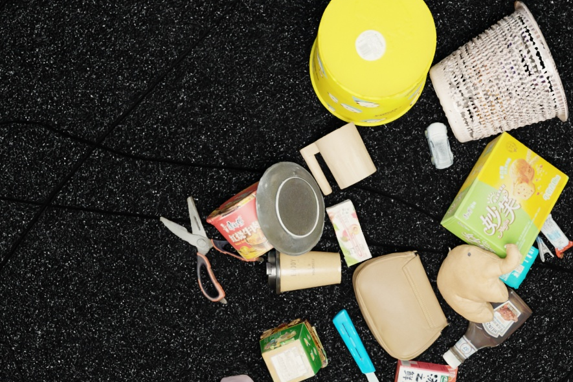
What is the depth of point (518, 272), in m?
1.152
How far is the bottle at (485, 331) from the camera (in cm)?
119.9
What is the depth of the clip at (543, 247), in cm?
119.1
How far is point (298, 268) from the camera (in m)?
1.111
